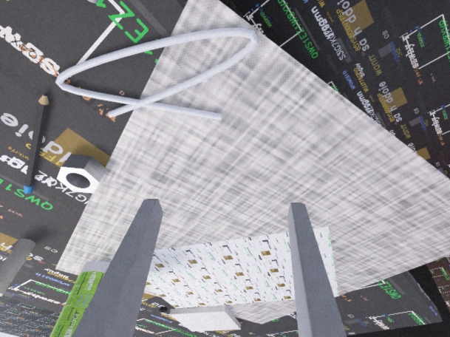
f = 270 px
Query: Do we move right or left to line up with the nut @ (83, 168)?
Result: Left.
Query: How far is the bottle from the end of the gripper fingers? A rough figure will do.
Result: 33 cm.
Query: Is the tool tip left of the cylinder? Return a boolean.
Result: False
